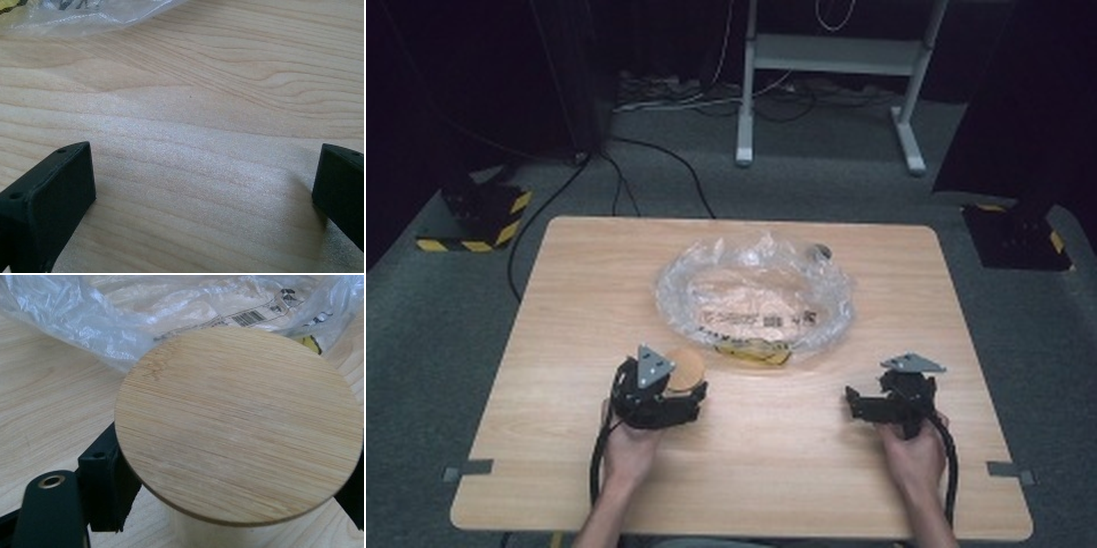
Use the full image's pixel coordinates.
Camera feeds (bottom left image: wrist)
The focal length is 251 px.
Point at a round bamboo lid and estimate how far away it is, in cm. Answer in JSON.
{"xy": [235, 419], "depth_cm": 6.9}
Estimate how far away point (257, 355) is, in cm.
8.4
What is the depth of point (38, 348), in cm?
25.0
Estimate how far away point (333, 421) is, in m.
0.070
